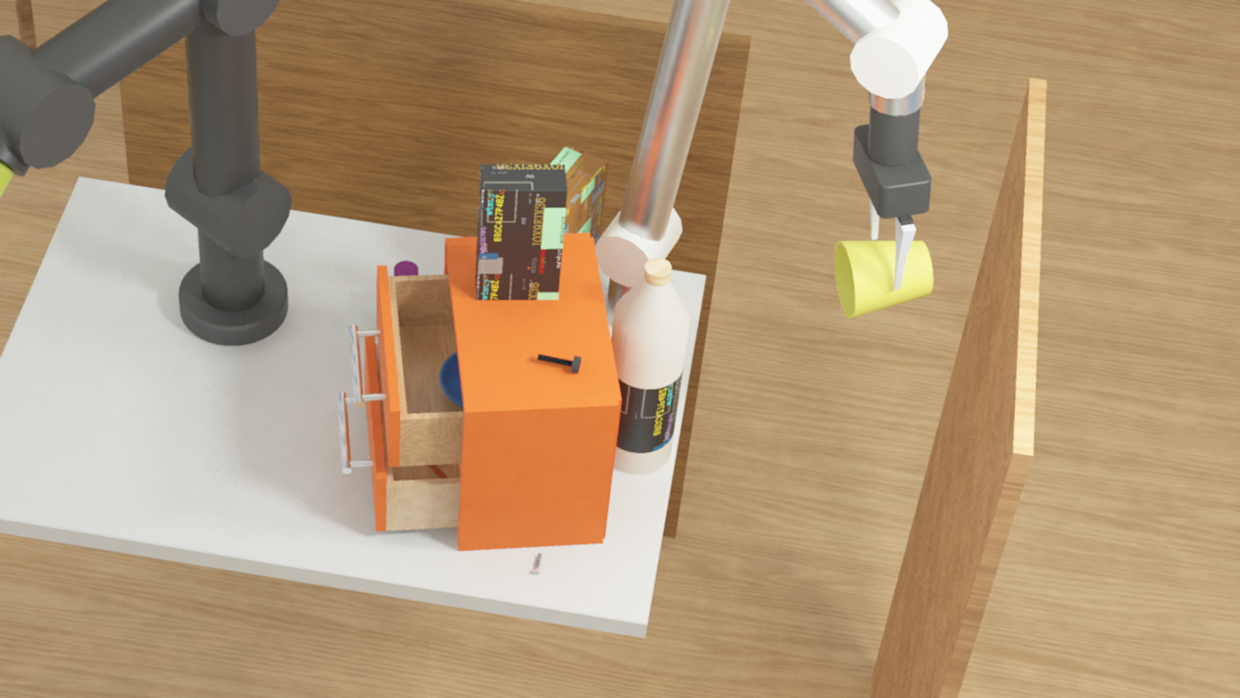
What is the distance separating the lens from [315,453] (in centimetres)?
293.5

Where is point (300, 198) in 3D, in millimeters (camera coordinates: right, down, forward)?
(-456, -214, 3504)

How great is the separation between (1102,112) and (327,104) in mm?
1912

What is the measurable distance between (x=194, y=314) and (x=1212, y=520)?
185.0 cm

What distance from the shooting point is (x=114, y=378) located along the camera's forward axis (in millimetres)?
2990

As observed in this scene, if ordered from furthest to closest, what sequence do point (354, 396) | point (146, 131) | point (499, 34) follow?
point (146, 131), point (499, 34), point (354, 396)

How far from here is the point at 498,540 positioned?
284.6 cm

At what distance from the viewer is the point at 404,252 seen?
3.176m

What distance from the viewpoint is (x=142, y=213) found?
318.6 centimetres

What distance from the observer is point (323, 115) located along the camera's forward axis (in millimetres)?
3381

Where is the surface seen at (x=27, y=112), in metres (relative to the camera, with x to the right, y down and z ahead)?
(-0.617, -0.246, 2.557)

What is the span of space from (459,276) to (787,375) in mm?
1470

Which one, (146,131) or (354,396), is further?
(146,131)

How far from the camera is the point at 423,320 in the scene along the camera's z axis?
9.521 ft

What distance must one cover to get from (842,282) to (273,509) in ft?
2.353

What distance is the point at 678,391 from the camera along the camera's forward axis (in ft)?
9.439

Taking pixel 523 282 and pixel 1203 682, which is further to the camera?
pixel 1203 682
